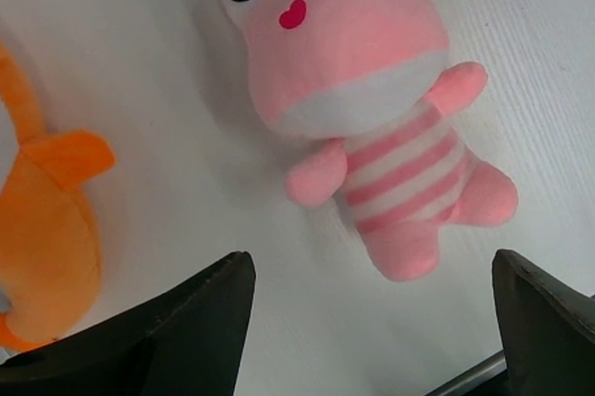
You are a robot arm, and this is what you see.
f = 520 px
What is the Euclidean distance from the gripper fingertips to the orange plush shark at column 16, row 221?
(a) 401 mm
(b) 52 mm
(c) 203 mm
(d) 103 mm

c

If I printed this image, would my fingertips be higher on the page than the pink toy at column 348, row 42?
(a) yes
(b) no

b

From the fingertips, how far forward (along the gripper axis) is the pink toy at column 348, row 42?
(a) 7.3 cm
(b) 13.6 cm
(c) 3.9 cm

b

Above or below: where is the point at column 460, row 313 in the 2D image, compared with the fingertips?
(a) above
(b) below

b

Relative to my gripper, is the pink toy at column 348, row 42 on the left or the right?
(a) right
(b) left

b

